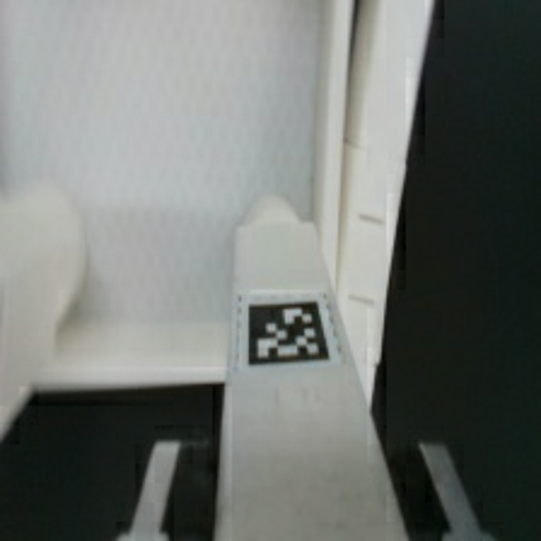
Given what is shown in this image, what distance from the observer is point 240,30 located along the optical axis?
6.62 inches

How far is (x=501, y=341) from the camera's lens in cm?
20.1

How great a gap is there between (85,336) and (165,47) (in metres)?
0.08

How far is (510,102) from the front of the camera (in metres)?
0.18

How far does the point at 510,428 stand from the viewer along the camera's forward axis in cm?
20.9

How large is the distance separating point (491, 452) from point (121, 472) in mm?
198

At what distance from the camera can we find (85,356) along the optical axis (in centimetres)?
16.0

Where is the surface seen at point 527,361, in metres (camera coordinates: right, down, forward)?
(0.135, 0.028, 0.204)

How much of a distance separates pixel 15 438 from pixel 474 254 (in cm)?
23.5

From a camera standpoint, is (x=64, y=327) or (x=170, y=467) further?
(x=64, y=327)

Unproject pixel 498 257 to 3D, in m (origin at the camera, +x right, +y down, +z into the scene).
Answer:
(0.114, -0.003, 0.195)

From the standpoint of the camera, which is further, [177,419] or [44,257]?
[177,419]

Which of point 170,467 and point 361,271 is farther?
point 361,271

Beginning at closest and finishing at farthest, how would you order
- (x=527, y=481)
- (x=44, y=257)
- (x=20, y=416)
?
(x=44, y=257) < (x=20, y=416) < (x=527, y=481)

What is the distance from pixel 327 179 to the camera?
0.507ft

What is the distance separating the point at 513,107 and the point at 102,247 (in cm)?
19.8

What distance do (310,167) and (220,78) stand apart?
0.05 metres

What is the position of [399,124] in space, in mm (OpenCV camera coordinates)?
(50, -32, 153)

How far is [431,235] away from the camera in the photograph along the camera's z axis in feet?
0.62

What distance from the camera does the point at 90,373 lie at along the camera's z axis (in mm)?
157

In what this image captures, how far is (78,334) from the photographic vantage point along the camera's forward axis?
0.17 meters

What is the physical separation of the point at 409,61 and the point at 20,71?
6.41 inches

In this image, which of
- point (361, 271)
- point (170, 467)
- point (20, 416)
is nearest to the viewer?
point (170, 467)
